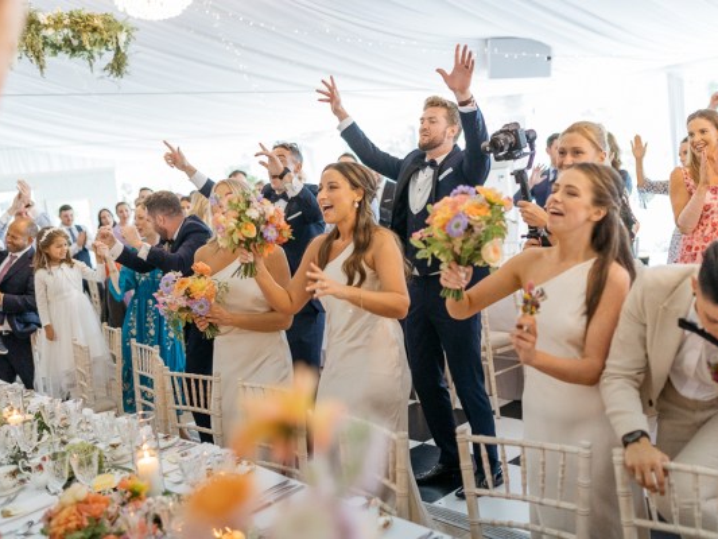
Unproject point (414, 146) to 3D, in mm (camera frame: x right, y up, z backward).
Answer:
(954, 2130, -12386)

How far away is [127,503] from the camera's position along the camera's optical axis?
5.31 feet

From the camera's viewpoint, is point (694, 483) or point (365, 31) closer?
point (694, 483)

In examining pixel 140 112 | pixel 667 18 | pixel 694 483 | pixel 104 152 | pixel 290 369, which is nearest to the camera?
pixel 694 483

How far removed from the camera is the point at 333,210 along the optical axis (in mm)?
2896

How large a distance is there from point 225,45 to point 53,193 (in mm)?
8764

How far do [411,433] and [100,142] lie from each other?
913 centimetres

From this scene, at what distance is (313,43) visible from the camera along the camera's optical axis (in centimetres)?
688

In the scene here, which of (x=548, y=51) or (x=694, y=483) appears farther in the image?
(x=548, y=51)

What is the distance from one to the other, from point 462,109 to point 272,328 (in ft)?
4.24

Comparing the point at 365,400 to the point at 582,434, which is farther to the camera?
the point at 365,400

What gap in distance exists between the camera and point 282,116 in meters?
10.5

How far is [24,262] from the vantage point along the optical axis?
524cm

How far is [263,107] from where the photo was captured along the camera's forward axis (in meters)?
9.77

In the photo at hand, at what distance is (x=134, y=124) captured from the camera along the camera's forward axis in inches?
400

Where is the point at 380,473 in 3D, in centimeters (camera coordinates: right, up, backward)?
(6, -56, -197)

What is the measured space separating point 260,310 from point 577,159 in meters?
1.51

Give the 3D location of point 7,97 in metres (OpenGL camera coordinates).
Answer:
(-4.24, 2.07, -8.63)

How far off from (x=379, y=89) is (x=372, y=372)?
641 cm

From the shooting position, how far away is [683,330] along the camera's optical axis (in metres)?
1.90

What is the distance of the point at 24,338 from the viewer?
537 centimetres

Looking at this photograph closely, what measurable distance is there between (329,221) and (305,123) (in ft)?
27.5

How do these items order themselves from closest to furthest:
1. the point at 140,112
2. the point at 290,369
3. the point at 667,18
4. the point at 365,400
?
1. the point at 365,400
2. the point at 290,369
3. the point at 667,18
4. the point at 140,112
